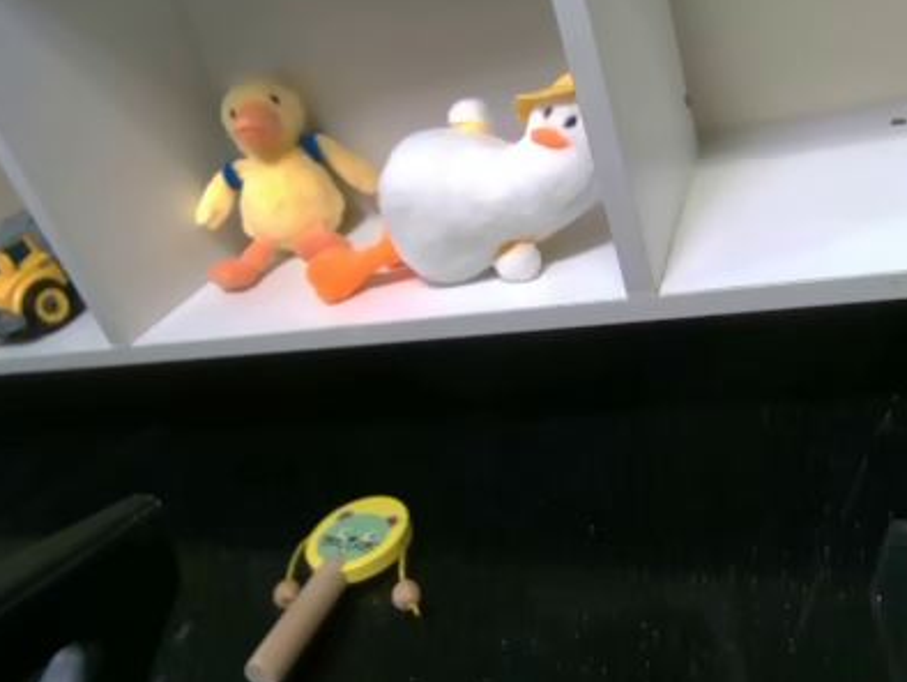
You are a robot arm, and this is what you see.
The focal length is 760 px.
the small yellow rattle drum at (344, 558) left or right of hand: left
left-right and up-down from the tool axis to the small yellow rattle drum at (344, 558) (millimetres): left 88 / down 192
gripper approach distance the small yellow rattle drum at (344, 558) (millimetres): 163
